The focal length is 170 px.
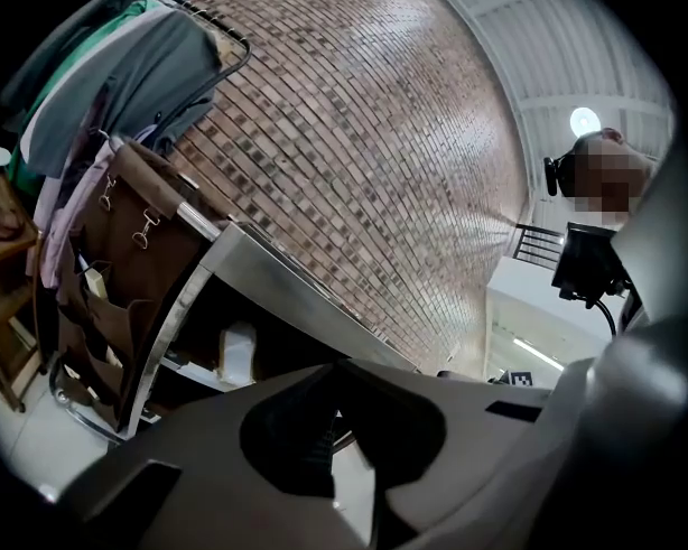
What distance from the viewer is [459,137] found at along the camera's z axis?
1.01 m

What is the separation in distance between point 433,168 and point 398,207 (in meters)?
0.43

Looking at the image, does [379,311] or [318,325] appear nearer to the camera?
[318,325]

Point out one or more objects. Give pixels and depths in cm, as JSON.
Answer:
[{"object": "slipper", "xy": [238, 351], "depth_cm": 37.7}]

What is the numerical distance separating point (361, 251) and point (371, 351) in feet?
1.96

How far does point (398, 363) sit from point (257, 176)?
886mm

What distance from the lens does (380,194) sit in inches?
33.80

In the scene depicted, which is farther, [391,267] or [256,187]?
[391,267]

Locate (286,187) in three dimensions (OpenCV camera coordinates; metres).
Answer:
(-0.244, -0.375, 0.652)

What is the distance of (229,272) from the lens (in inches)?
8.59

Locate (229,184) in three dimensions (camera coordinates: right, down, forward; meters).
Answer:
(-0.455, -0.366, 0.546)

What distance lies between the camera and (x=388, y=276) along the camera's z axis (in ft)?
3.50

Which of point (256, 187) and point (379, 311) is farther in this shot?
point (379, 311)

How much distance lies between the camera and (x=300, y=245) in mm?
761

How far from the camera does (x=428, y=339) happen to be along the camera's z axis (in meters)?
1.66

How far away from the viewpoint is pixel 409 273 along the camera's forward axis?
1.16m

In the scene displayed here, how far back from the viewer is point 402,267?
1.10 m

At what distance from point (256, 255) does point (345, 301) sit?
783 mm
